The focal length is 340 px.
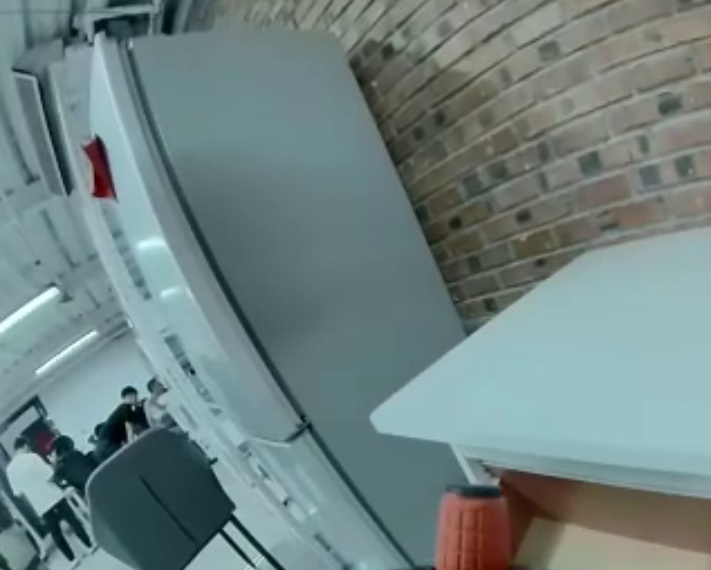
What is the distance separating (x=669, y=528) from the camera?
15.8cm

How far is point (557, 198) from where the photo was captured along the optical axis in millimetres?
649

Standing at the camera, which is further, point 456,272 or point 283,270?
point 456,272

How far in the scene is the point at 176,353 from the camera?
39.68 inches

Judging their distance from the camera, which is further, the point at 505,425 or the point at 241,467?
the point at 241,467

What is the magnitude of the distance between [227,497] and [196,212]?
38.40 inches

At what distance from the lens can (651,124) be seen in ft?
1.52

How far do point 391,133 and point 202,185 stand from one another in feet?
1.73

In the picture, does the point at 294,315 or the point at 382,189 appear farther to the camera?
the point at 382,189

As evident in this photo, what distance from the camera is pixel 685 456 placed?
0.09 meters

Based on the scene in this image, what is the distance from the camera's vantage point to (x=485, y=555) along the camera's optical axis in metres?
0.07

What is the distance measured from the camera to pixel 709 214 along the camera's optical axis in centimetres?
40.8

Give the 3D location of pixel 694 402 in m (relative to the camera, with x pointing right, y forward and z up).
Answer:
(0.174, 0.111, -0.050)

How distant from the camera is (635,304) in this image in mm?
270

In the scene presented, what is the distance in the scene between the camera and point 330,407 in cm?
64.1

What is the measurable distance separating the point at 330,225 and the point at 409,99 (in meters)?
0.41

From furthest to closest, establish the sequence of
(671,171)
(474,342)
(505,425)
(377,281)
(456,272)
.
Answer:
(456,272) → (377,281) → (671,171) → (474,342) → (505,425)

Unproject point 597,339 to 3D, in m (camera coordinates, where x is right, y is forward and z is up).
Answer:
(0.202, 0.237, -0.036)

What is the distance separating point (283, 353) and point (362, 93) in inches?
30.12

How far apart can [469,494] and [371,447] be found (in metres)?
0.63

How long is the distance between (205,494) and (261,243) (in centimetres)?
89.2

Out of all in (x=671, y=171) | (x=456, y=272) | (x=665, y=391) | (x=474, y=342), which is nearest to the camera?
(x=665, y=391)

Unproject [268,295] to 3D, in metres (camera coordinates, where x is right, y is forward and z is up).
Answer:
(-0.156, 0.644, -0.015)
